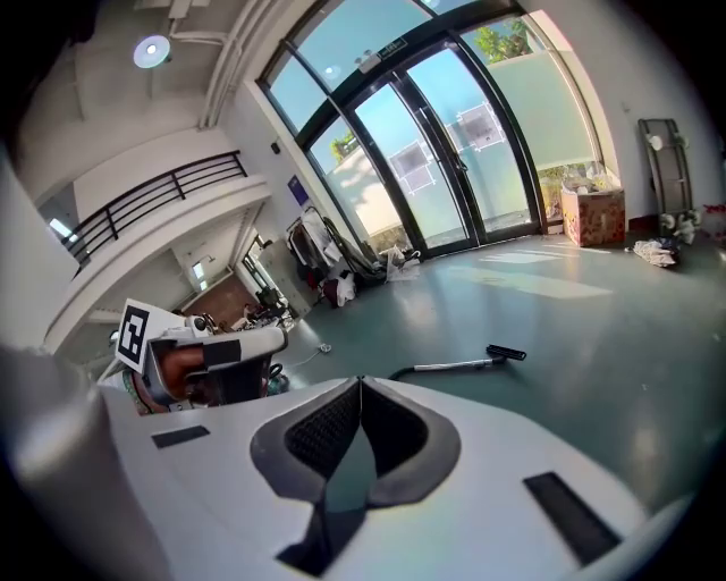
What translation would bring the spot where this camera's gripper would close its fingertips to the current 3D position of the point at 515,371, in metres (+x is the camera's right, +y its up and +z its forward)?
(0.811, -0.353, 0.570)

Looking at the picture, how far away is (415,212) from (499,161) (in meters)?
1.179

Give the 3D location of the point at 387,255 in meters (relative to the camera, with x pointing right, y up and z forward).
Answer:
(0.400, 0.581, 2.596)

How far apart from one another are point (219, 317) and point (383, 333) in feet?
22.337

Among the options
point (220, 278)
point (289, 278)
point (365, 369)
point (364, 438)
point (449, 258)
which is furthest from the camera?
point (220, 278)

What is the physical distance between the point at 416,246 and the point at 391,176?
1.016 m

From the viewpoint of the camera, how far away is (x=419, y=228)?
7.334 ft

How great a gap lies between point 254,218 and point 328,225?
2.344 meters

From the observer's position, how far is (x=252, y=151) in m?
2.282

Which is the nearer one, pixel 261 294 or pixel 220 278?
pixel 261 294

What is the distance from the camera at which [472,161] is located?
141.8cm

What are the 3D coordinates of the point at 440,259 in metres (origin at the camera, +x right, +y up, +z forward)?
(1.084, 0.472, 2.217)

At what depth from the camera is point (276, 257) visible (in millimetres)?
3199

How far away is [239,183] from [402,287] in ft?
10.145

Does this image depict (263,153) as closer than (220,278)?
Yes

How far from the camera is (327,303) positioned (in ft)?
10.048

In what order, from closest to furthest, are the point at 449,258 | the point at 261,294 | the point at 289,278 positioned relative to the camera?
the point at 449,258 → the point at 289,278 → the point at 261,294

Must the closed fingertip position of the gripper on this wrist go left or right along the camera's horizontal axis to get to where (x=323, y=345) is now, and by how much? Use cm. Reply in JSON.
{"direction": "left", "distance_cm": 41.0}

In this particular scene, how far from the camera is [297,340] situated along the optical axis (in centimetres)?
236.0

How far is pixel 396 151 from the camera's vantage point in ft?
5.703

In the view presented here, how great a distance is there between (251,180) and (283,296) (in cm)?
279.2

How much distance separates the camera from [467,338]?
103.0 cm

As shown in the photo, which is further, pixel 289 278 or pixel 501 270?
pixel 289 278

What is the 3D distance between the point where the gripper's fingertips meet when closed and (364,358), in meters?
1.392

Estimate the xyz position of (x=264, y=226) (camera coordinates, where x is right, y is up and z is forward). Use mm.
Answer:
(-2144, 1502, 3419)

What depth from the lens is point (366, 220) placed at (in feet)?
8.528

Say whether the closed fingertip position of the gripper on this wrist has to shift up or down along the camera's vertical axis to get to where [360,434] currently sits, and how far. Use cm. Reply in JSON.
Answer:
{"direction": "down", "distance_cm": 75.1}
